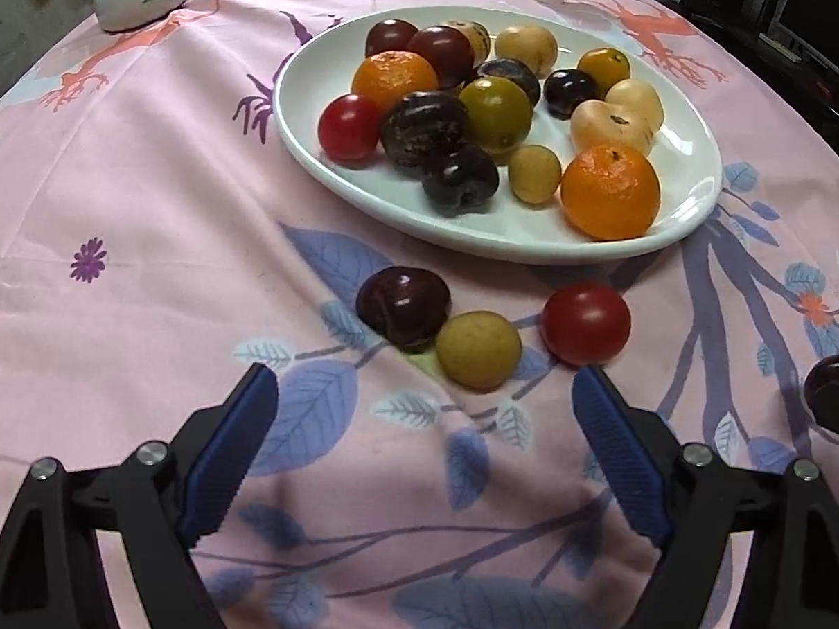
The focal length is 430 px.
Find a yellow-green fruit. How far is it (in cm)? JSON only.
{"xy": [479, 348], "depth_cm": 13.1}
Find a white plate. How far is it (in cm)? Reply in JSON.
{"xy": [321, 72], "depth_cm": 23.8}
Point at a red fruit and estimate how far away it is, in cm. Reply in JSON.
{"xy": [587, 319], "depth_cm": 13.5}
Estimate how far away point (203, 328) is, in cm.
15.0
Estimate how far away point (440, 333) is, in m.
0.137
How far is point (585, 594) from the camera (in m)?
0.093
